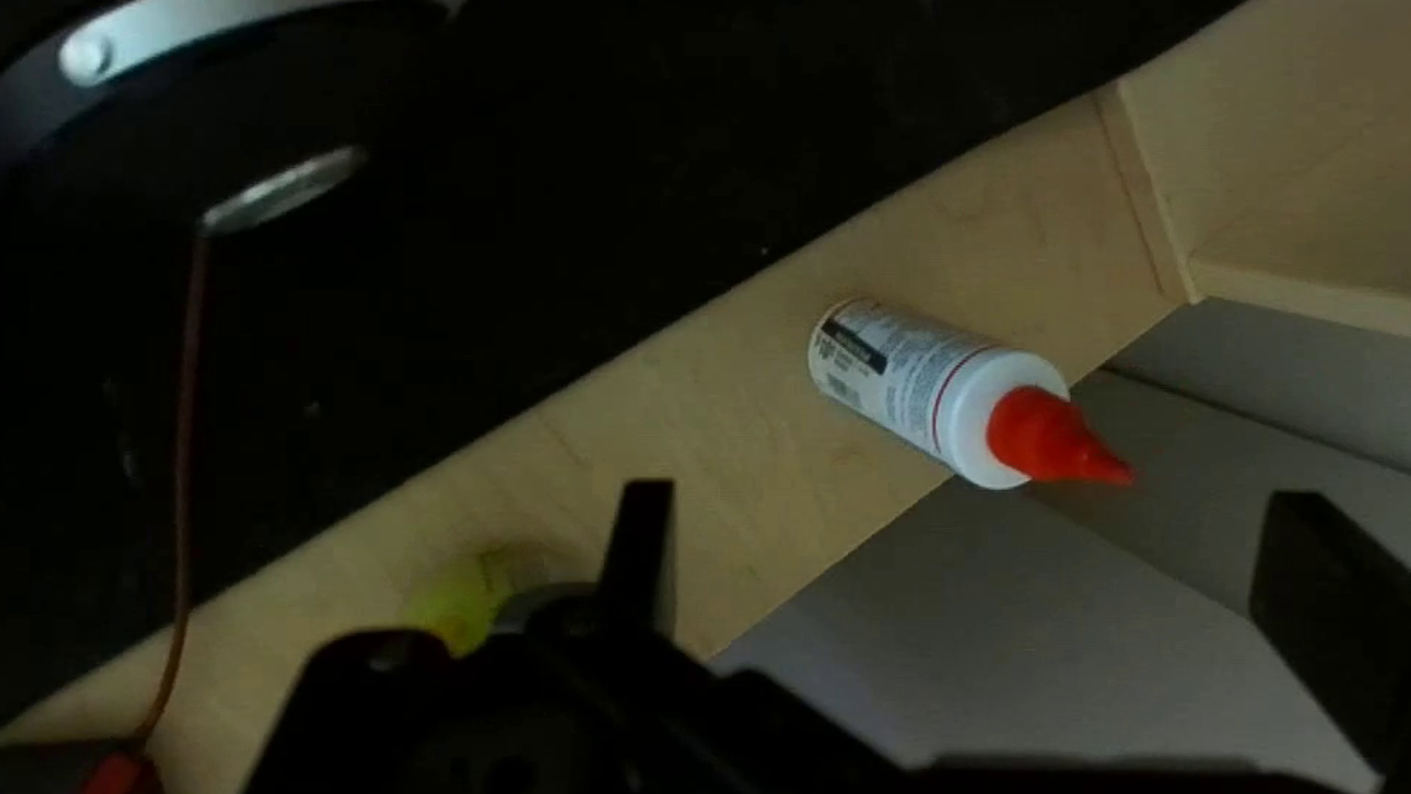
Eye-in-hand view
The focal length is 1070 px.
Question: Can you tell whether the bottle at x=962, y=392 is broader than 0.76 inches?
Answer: Yes

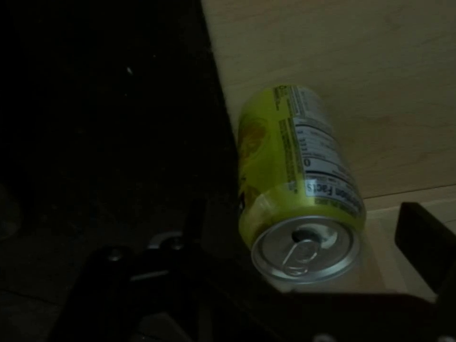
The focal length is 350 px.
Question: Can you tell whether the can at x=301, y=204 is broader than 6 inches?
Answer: No

